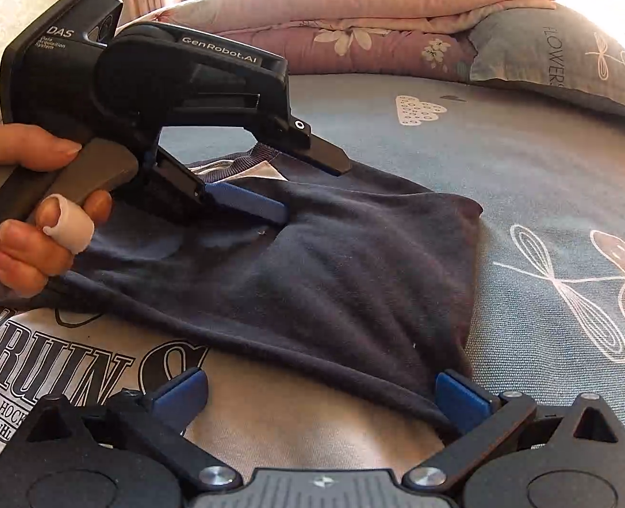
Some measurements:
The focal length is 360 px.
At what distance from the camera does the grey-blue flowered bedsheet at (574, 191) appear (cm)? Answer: I'd say 27.8 cm.
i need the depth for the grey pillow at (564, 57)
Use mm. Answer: Estimated at 430 mm.
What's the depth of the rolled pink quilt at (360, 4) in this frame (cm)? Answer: Depth: 60.4 cm.
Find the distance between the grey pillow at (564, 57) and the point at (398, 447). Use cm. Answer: About 65.7 cm, straight-line.
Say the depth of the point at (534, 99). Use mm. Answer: Its depth is about 514 mm.
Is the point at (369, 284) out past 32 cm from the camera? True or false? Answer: False
